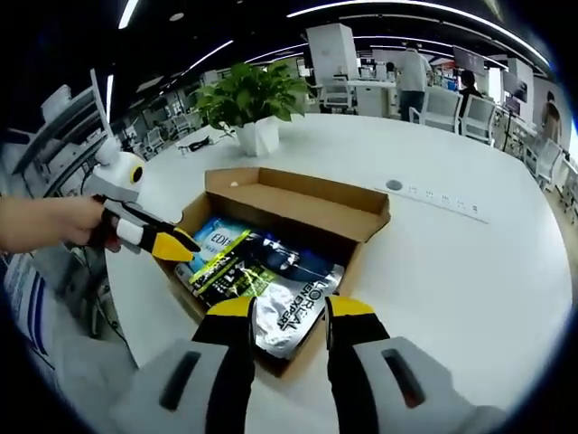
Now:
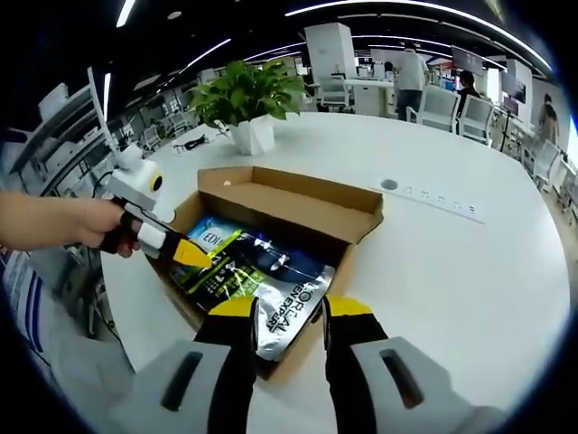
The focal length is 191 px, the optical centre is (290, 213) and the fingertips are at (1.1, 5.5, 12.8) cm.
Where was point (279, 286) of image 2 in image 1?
[289, 285]
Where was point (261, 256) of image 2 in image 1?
[270, 256]
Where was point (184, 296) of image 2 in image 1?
[193, 296]
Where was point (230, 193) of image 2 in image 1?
[238, 194]
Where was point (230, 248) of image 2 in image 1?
[239, 248]
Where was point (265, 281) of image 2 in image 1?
[274, 280]
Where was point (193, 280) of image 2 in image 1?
[202, 280]
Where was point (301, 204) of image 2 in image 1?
[308, 205]
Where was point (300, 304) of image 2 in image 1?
[310, 302]
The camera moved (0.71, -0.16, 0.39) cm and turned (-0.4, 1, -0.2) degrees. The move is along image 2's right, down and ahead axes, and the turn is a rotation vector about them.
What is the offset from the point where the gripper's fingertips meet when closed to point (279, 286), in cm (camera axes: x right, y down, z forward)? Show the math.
Same point in image 1: (289, 285)
Lens distortion: small
Corrected for the turn = (289, 285) rotated by (0.4, -1, 0.2) degrees = (285, 283)
Parallax in x = 285 − 279 = 6 px, too small to triangulate
Depth by eye ≈ 19.2 cm
Right of the camera ≈ -1.1 cm
Down from the camera ≈ 7.8 cm
From the fingertips = (right, down, depth) − fingertips = (-1.1, 7.8, 19.2) − (1.1, 5.5, 12.8) = (-2.2, 2.3, 6.4) cm
Between the fingers? no
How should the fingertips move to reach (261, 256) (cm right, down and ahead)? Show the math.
Same point in image 1: (270, 256)
Lens distortion: small
Corrected for the turn = (270, 256) rotated by (0.4, -1, 0.2) degrees = (267, 255)
Parallax in x = 267 − 261 = 6 px, too small to triangulate
Depth by eye ≈ 23.2 cm
Right of the camera = (x − centre x) × depth / focal length = (261 − 290) × 23.2 / 191 = -3.5 cm
Down from the camera = (y − centre y) × depth / focal length = (256 − 213) × 23.2 / 191 = 5.2 cm
From the fingertips = (right, down, depth) − fingertips = (-3.5, 5.2, 23.2) − (1.1, 5.5, 12.8) = (-4.6, -0.3, 10.4) cm
Between the fingers? no
